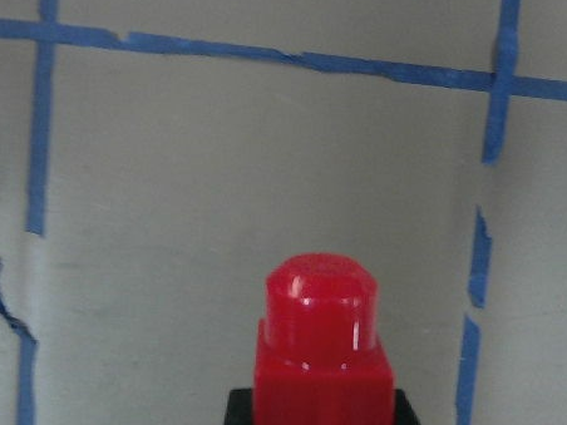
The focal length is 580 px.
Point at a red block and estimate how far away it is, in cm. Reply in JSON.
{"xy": [323, 374], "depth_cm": 12.8}
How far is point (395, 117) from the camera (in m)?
0.30
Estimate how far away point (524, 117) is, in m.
0.30
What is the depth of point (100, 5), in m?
0.30
